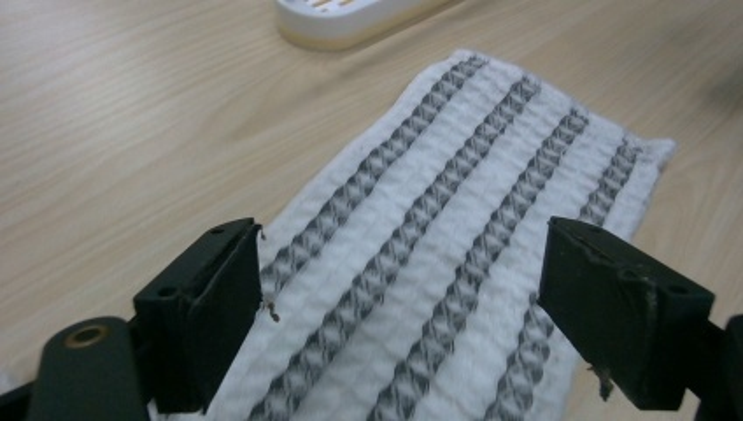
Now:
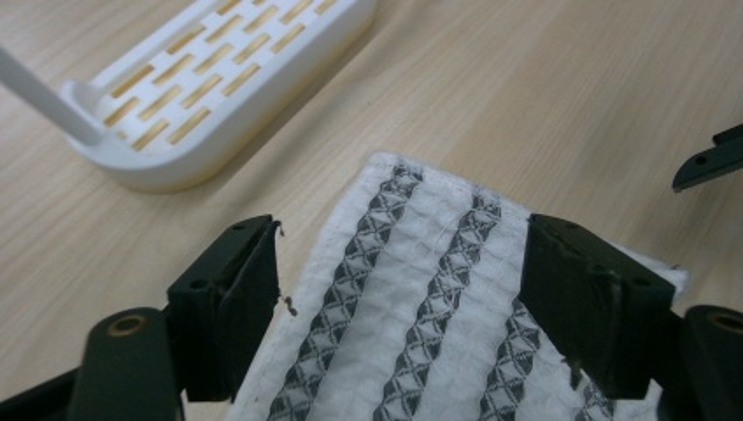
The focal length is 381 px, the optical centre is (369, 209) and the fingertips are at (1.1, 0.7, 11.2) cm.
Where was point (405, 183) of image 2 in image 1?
[474, 64]
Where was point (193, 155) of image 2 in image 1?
[350, 18]
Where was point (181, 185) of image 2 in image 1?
[330, 41]
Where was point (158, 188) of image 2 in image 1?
[313, 41]
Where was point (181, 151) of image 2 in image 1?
[343, 12]
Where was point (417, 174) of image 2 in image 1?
[485, 61]
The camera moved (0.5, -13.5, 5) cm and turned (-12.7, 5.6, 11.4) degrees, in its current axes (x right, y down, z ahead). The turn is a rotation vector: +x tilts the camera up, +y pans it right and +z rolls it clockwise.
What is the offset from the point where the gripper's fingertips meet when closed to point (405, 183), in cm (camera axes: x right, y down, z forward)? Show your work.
Match in image 1: (474, 64)
Lens distortion: small
With the camera's turn undone = (474, 64) rotated by (12.7, -5.6, -11.4) degrees = (403, -56)
Shift in y = -56 - 183 = -239 px
Pixels from centre = -56 - 209 = -265 px
Depth = (focal length * move down - pixels from centre * move ahead) / shift = (381 * (-13.5) - (-265) * 5) / (-239) = (-5143.5 - (-1325)) / (-239) = -3818.5 / (-239) = 16.0 cm
Right of the camera = (x - centre x) * depth / focal length = (405 - 369) * 16.0 / 381 = 1.5 cm
Down from the camera = (y - centre y) * depth / focal length = (183 - 209) * 16.0 / 381 = -1.1 cm
Offset = (right, down, depth) - fingertips = (1.5, -1.1, 16.0) - (1.1, 0.7, 11.2) = (0.4, -1.8, 4.8) cm
Between the fingers? no
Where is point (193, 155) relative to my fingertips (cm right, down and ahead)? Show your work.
Match in image 1: (350, 18)
Lens distortion: small
With the camera's turn undone = (350, 18) rotated by (12.7, -5.6, -11.4) degrees = (253, -94)
Shift in y = -94 - 155 = -249 px
Pixels from centre = -94 - 209 = -303 px
Depth = (focal length * move down - pixels from centre * move ahead) / shift = (381 * (-13.5) - (-303) * 5) / (-249) = (-5143.5 - (-1515)) / (-249) = -3628.5 / (-249) = 14.6 cm
Right of the camera = (x - centre x) * depth / focal length = (193 - 369) * 14.6 / 381 = -6.7 cm
Down from the camera = (y - centre y) * depth / focal length = (155 - 209) * 14.6 / 381 = -2.1 cm
Offset = (right, down, depth) - fingertips = (-6.7, -2.1, 14.6) - (1.1, 0.7, 11.2) = (-7.8, -2.8, 3.4) cm
Between the fingers? no
